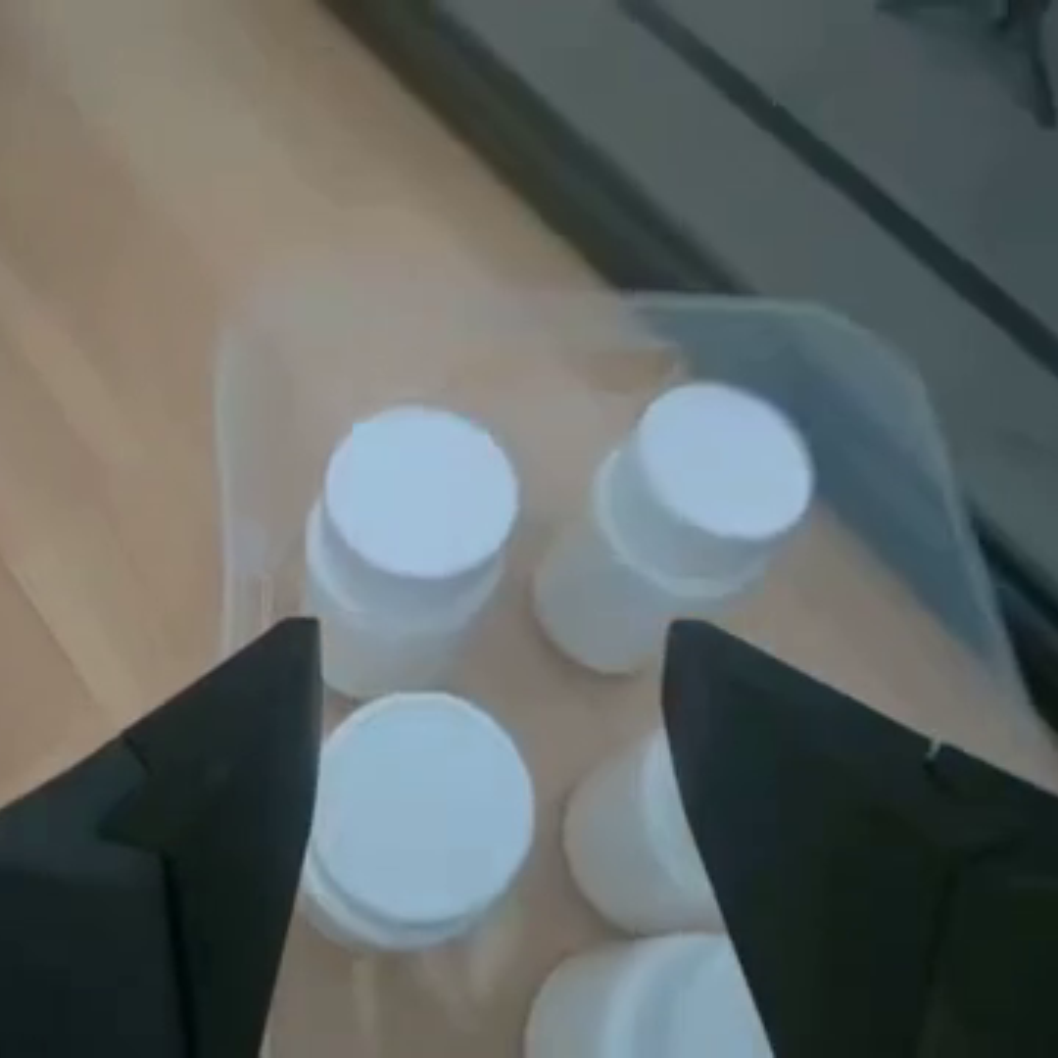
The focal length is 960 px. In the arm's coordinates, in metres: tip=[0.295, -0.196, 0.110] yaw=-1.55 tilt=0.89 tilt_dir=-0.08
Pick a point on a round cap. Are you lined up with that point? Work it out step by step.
Round cap: at (421, 797)
Going straight down, the gripper lands at: (427, 793)
Error right in the image: about -0.001 m
Error up in the image: about 0.000 m
Image right, in the arm's axes = (cos(yaw), sin(yaw)) = (cos(-1.55), sin(-1.55)) = (0.021, -1.000)
Image up, in the arm's axes = (-sin(yaw), cos(yaw)) = (1.000, 0.021)
Move = error right * image right + error up * image up = -0.001 * (0.021, -1.000) + 0.000 * (1.000, 0.021) = (0.000, 0.001) m
New position = tip + move = (0.295, -0.196) + (0.000, 0.001) = (0.295, -0.195) m
Length of the move = sqrt(0.000^2 + 0.001^2) = 0.001 m
Lined up (within 0.02 m)? 0.001 < 0.02, so yes
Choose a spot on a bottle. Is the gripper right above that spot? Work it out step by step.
Bottle: at (703, 483)
Going straight down, the gripper lands at: (427, 793)
Error right in the image: about 0.051 m
Error up in the image: about 0.058 m
Image right, in the arm's axes = (cos(yaw), sin(yaw)) = (cos(-1.55), sin(-1.55)) = (0.021, -1.000)
Image up, in the arm's axes = (-sin(yaw), cos(yaw)) = (1.000, 0.021)
Move = error right * image right + error up * image up = 0.051 * (0.021, -1.000) + 0.058 * (1.000, 0.021) = (0.059, -0.050) m
New position = tip + move = (0.295, -0.196) + (0.059, -0.050) = (0.354, -0.246) m
Length of the move = sqrt(0.059^2 + (-0.050)^2) = 0.077 m
Lined up (within 0.02 m)? 0.077 >= 0.02, so no
